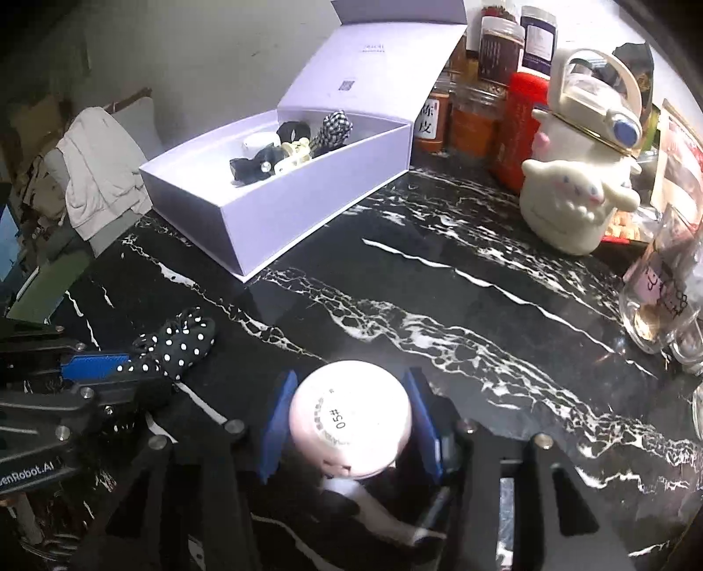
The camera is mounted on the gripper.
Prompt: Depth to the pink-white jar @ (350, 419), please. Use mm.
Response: 95 mm

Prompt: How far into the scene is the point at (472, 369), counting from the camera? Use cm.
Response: 13.1 cm

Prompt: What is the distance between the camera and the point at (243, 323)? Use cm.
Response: 15.1 cm

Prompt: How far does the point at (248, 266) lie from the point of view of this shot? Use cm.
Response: 16.9 cm

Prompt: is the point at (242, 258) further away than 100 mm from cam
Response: yes

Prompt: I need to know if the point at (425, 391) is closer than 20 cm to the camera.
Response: yes

